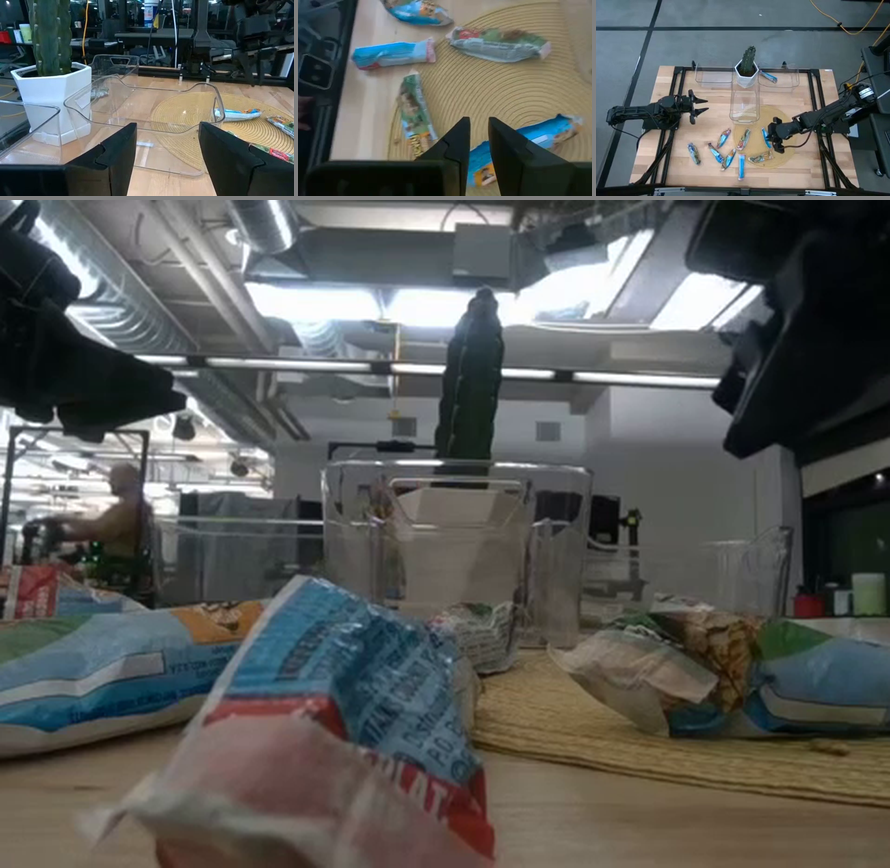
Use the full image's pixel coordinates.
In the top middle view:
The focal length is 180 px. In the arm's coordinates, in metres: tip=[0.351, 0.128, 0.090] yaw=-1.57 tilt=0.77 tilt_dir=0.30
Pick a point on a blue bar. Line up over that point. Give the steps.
Blue bar: pixel (549, 131)
Where the gripper would land: (496, 142)
Gap right in the image ≈ 0.051 m
Gap up in the image ≈ 0.005 m
Image right, in the arm's axes = (cos(yaw), sin(yaw)) = (cos(-1.57), sin(-1.57)) = (0.001, -1.000)
Image up, in the arm's axes = (-sin(yaw), cos(yaw)) = (1.000, 0.001)
Move = gap right * image right + gap up * image up = 0.051 * (0.001, -1.000) + 0.005 * (1.000, 0.001) = (0.005, -0.051) m
Goal = tip + move = (0.351, 0.128) + (0.005, -0.051) = (0.356, 0.077) m
Length of the move = sqrt(0.005^2 + (-0.051)^2) = 0.051 m
Already lined up (within 0.02 m)? 0.051 >= 0.02, so no
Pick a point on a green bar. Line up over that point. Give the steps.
Green bar: pixel (414, 111)
Where the gripper would land: (496, 142)
Gap right in the image ≈ -0.089 m
Gap up in the image ≈ 0.035 m
Image right, in the arm's axes = (cos(yaw), sin(yaw)) = (cos(-1.57), sin(-1.57)) = (0.001, -1.000)
Image up, in the arm's axes = (-sin(yaw), cos(yaw)) = (1.000, 0.001)
Move = gap right * image right + gap up * image up = -0.089 * (0.001, -1.000) + 0.035 * (1.000, 0.001) = (0.035, 0.089) m
Goal = tip + move = (0.351, 0.128) + (0.035, 0.089) = (0.386, 0.217) m
Length of the move = sqrt(0.035^2 + 0.089^2) = 0.096 m
Already lined up (within 0.02 m)? 0.096 >= 0.02, so no
